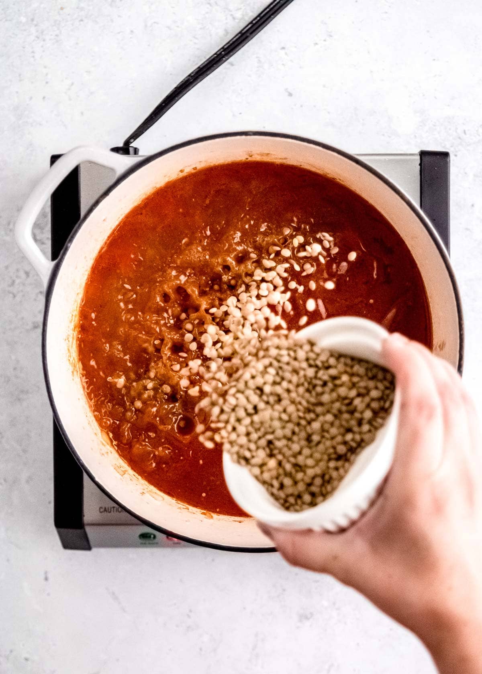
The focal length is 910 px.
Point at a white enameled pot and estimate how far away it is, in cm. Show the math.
Pixel: (90, 246)
Edges: (56, 411), (366, 165)
Size in the image = √((366 − 56)² + (411 − 165)²) = 396 px
Real size ≈ 26.0 cm
Distance = focal length × real size ÷ size in the image = 910 × 26.0 ÷ 396 = 59.7 cm
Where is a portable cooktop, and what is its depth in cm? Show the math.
Pixel: (69, 479)
Edges: (53, 506), (423, 150)
Size in the image = √((423 − 53)² + (506 − 150)²) = 513 px
Real size ≈ 35.7 cm
Distance = focal length × real size ÷ size in the image = 910 × 35.7 ÷ 513 = 63.3 cm
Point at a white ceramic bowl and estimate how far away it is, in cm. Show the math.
Pixel: (360, 469)
Edges: (298, 528), (376, 324)
Size in the image = √((376 − 298)² + (528 − 324)²) = 218 px
Real size ≈ 11.6 cm
Distance = focal length × real size ÷ size in the image = 910 × 11.6 ÷ 218 = 48.4 cm
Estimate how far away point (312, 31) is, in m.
0.674
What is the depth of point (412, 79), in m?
0.671
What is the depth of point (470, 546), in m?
0.470
